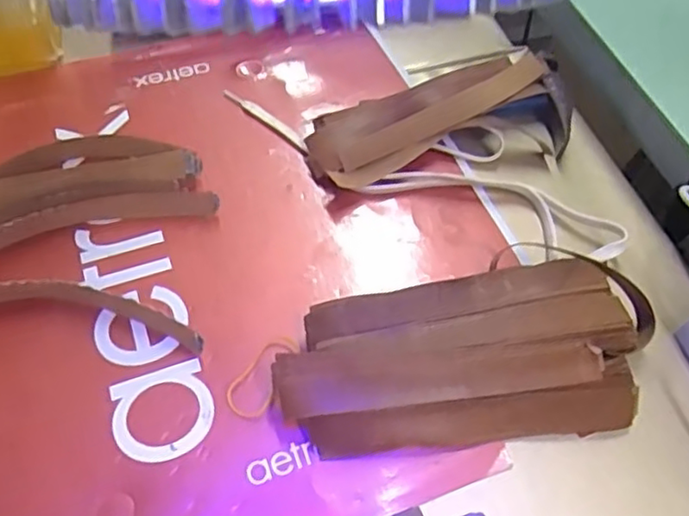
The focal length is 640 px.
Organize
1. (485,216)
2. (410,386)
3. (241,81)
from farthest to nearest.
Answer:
(241,81) → (485,216) → (410,386)

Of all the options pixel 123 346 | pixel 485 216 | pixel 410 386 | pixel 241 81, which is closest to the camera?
pixel 410 386

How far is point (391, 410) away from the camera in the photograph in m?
0.34

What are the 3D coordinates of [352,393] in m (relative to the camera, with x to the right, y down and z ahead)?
(0.004, 0.073, 0.343)

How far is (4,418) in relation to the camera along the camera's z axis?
35.8 cm

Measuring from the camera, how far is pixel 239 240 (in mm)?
429

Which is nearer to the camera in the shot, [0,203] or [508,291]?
[508,291]

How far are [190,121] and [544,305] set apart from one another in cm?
29.4

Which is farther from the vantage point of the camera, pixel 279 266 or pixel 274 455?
pixel 279 266

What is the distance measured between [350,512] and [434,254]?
0.17m

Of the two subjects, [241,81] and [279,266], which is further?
[241,81]

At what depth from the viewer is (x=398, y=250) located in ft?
1.41

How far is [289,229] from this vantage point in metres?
0.43

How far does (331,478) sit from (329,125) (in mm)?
245

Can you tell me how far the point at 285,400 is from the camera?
0.35 m

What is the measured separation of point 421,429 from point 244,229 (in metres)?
0.18

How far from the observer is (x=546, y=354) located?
14.01 inches

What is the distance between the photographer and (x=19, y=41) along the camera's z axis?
1.651ft

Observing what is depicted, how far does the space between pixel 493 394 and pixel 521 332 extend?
3.9 cm

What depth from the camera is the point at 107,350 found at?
381mm

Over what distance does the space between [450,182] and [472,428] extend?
0.579ft

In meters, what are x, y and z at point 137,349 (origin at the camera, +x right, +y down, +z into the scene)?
(-0.123, 0.055, 0.383)

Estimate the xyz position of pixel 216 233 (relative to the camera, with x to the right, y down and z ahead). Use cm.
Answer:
(-8.6, -1.7, 43.2)
